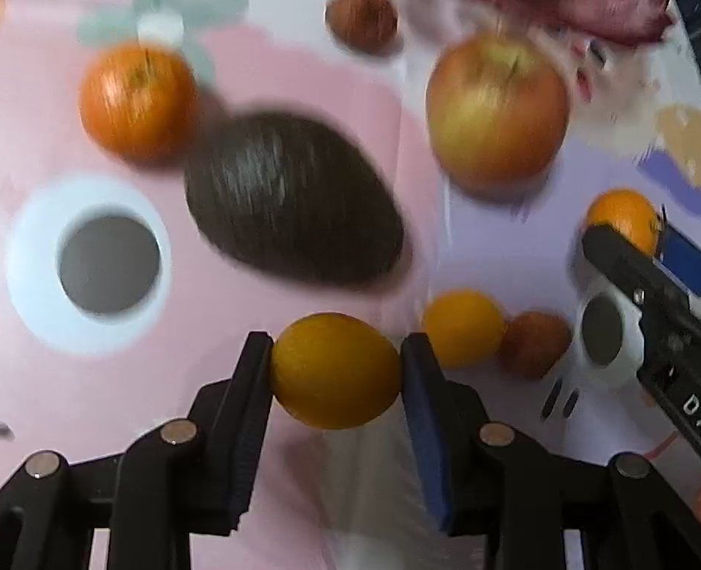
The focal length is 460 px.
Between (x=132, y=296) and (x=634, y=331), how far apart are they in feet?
0.865

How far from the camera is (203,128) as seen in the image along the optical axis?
16.9 centimetres

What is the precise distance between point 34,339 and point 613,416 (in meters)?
0.287

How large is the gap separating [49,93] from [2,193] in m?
0.046

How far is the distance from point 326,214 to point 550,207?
14.3 cm

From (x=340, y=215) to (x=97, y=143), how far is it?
0.090 metres

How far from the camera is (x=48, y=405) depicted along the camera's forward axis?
0.142 m

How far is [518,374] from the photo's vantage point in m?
0.193

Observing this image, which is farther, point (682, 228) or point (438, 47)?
point (682, 228)

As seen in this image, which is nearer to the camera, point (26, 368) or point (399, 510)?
point (26, 368)

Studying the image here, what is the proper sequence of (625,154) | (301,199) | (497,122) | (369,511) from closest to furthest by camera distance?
(301,199) → (497,122) → (369,511) → (625,154)

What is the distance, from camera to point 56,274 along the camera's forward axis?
14.7cm

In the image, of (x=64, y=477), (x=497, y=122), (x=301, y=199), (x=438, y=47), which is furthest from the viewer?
(x=438, y=47)

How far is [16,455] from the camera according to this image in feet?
0.443

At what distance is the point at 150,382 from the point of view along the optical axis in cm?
15.6

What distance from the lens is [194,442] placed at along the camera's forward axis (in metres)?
0.075

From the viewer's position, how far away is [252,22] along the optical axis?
0.178 metres

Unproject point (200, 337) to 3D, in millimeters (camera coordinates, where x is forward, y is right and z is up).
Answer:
(163, -55, -20)

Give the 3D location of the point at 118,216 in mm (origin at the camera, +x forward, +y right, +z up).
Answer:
(156, -87, 24)

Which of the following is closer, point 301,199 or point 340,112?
point 301,199

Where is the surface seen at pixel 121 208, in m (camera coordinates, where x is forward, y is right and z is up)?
(0.157, -0.086, 0.027)

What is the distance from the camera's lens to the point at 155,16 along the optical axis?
0.164 m

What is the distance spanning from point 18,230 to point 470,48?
0.192m
